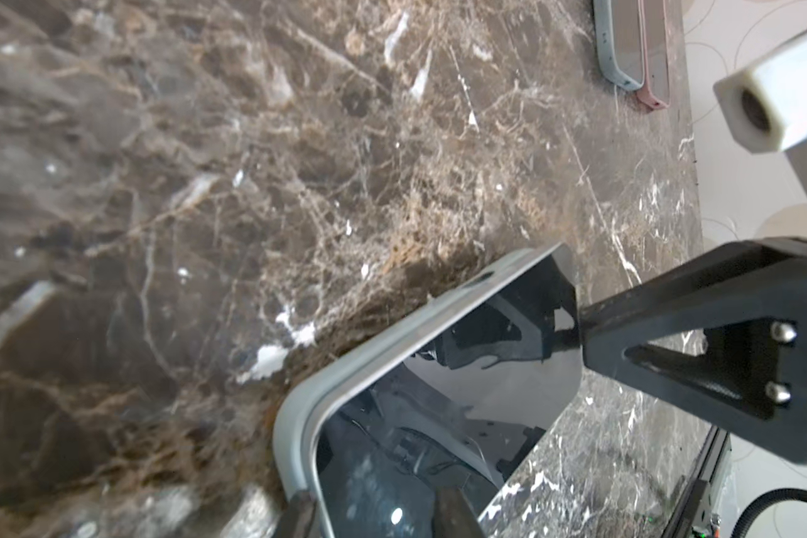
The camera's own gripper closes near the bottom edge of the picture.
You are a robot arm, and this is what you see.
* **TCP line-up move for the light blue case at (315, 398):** 1.4 cm to the left and 1.4 cm up
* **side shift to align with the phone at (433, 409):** 1.9 cm to the right
